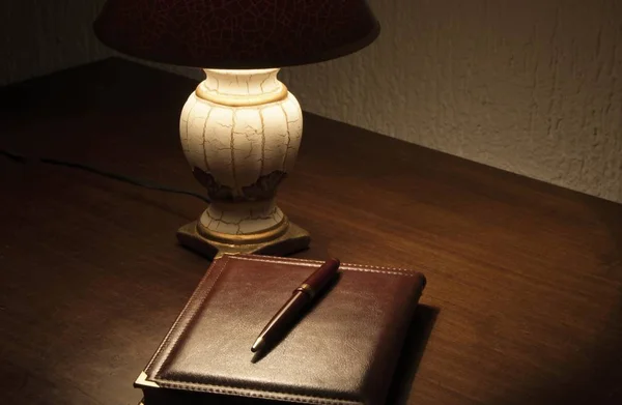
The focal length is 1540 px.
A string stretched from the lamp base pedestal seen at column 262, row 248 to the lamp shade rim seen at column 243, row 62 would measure 0.2 metres.
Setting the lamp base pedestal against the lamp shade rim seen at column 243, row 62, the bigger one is the lamp shade rim.
